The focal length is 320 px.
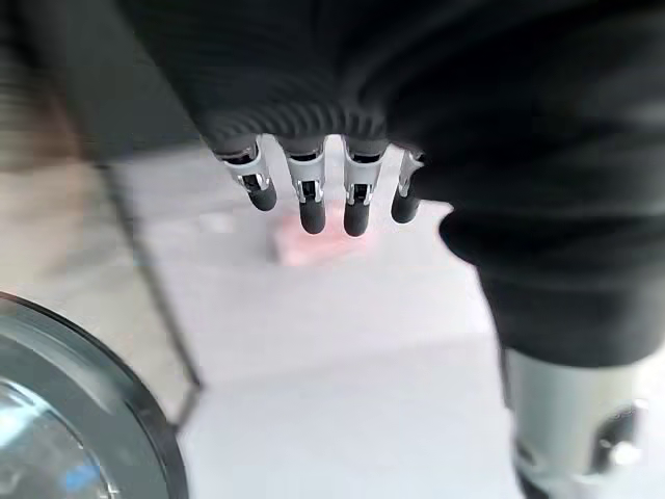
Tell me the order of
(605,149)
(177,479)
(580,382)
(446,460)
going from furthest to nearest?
(446,460)
(177,479)
(580,382)
(605,149)

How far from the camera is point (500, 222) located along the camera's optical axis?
6.0 centimetres

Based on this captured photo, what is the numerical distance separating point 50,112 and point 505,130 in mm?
1152

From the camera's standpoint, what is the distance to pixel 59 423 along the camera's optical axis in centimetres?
19.6

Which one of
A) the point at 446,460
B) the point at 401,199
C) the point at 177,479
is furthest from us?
the point at 446,460

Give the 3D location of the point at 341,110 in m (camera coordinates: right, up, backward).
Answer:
(0.000, 0.030, -0.061)

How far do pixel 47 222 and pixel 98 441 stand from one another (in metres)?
0.854

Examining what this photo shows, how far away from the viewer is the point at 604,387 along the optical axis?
6.0 cm

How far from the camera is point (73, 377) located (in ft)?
0.621

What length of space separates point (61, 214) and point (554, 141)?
109.1cm

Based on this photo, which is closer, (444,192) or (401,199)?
(444,192)

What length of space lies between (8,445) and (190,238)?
1.152 meters

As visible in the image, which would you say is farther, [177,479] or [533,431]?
[177,479]

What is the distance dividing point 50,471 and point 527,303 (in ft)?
0.903

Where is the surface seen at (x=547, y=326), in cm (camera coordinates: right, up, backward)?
(4.1, -1.2, -6.4)

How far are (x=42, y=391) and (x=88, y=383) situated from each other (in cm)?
3.0

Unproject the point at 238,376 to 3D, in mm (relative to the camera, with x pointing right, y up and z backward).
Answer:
(-449, -487, -1444)

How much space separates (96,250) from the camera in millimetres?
930

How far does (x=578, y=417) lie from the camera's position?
68mm

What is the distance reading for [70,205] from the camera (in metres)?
0.859

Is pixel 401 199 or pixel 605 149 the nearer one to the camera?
pixel 605 149

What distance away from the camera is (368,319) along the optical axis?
4.669 feet

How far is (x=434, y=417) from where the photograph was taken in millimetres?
1167
